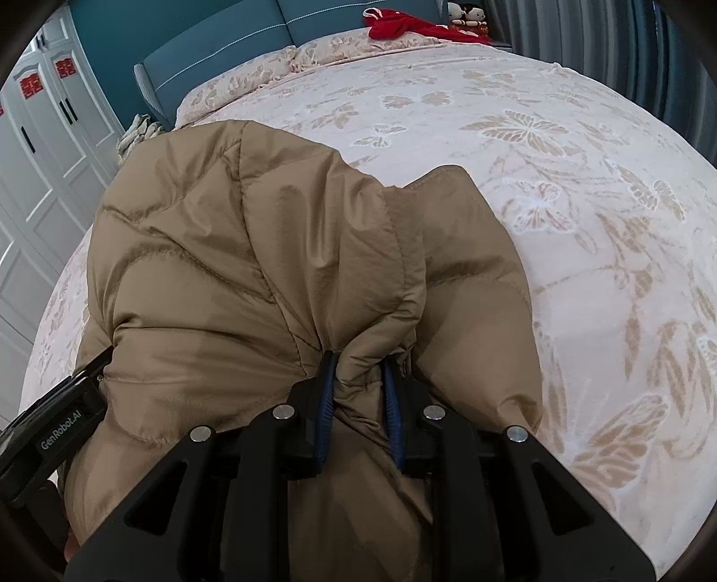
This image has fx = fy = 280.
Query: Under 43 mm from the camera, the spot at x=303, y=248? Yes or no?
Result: no
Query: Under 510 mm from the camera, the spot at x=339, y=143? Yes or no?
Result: yes
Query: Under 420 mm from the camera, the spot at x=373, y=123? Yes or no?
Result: yes
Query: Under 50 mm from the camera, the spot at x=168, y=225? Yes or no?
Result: no
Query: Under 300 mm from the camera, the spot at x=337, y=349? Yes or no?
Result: yes
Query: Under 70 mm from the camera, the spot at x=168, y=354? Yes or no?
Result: no
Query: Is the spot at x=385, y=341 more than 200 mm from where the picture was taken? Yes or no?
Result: no
